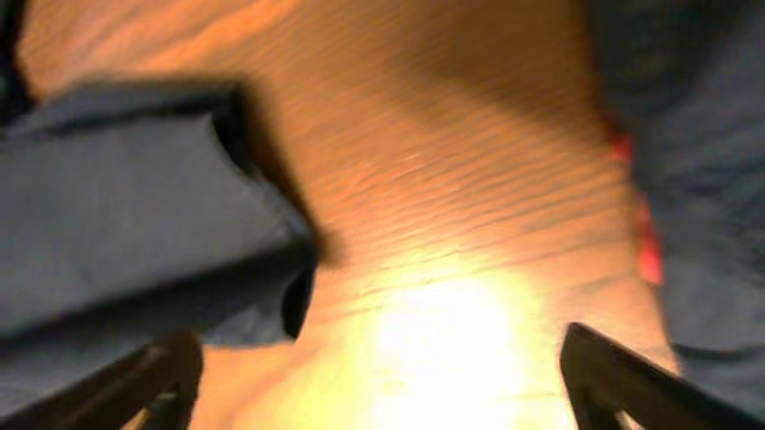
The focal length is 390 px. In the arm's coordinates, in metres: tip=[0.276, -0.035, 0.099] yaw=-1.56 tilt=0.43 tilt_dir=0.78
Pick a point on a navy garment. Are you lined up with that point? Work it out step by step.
Navy garment: at (678, 48)
Where the gripper would land: (445, 255)
Offset right in the image ≈ 0.086 m
Offset up in the image ≈ 0.089 m
Image right, in the arm's axes = (cos(yaw), sin(yaw)) = (cos(-1.56), sin(-1.56)) = (0.011, -1.000)
Image up, in the arm's axes = (-sin(yaw), cos(yaw)) = (1.000, 0.011)
Move = offset right × image right + offset up × image up = 0.086 × (0.011, -1.000) + 0.089 × (1.000, 0.011) = (0.090, -0.085) m
Goal = tip + move = (0.276, -0.035) + (0.090, -0.085) = (0.366, -0.120) m
Length of the move = √(0.090² + (-0.085)²) = 0.124 m
Lined up (within 0.02 m)? 0.124 ≥ 0.02, so no
